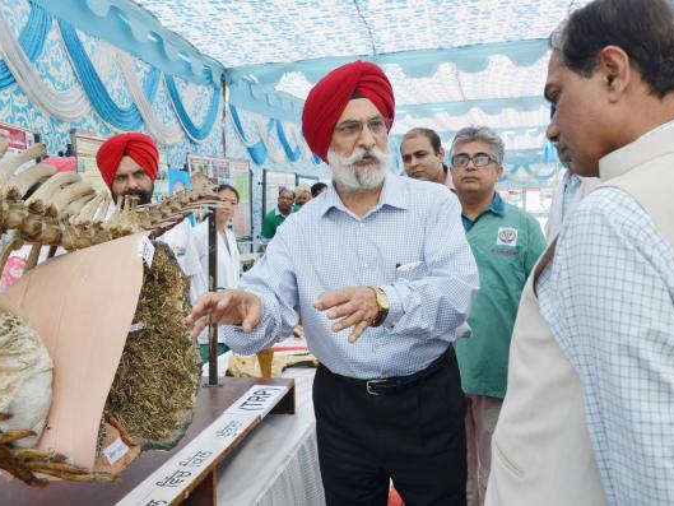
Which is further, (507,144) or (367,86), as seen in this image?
(507,144)

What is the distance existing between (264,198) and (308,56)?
2.82 m

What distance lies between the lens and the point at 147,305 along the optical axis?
1.17 meters

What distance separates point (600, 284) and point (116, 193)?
2.89 meters

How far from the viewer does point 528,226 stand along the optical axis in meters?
2.56

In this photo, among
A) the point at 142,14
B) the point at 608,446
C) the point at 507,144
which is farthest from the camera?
the point at 507,144

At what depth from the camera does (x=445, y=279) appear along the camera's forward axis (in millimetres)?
1564

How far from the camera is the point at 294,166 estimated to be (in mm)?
9773

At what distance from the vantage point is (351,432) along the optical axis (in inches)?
66.5

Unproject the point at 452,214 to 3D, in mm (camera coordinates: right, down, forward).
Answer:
(383, -127, 1735)

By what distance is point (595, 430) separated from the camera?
0.84m

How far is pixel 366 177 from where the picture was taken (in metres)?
1.76

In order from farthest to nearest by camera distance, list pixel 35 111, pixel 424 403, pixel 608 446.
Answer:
pixel 35 111 > pixel 424 403 > pixel 608 446

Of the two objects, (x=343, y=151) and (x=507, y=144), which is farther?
(x=507, y=144)

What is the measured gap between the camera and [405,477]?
1.65m

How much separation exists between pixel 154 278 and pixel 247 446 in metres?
1.12

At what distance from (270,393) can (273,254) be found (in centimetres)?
66

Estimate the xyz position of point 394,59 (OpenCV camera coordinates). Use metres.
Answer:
(0.62, -2.10, 5.70)

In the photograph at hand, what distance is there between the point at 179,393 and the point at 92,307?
0.35m

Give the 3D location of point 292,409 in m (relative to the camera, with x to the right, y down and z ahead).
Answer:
(-0.19, 0.68, 2.30)

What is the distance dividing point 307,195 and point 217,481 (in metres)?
6.12

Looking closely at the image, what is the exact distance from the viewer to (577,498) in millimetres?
898

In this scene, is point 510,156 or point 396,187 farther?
point 510,156
